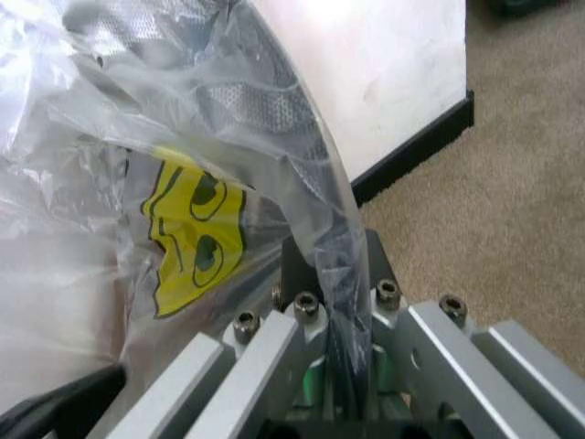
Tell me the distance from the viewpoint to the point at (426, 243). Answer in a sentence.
The distance between the camera and the point at (426, 243) comes out to 477 millimetres.
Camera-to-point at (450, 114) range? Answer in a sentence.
The point at (450, 114) lies at roughly 534 millimetres from the camera.
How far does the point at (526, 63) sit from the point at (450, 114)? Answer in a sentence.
A straight line from the point at (450, 114) to the point at (526, 63) would be 197 millimetres long.
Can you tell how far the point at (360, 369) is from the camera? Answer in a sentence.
The point at (360, 369) has a depth from the camera of 91 millimetres.
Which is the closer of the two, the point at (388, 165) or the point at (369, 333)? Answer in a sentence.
Comparing the point at (388, 165) with the point at (369, 333), the nearer to the camera is the point at (369, 333).
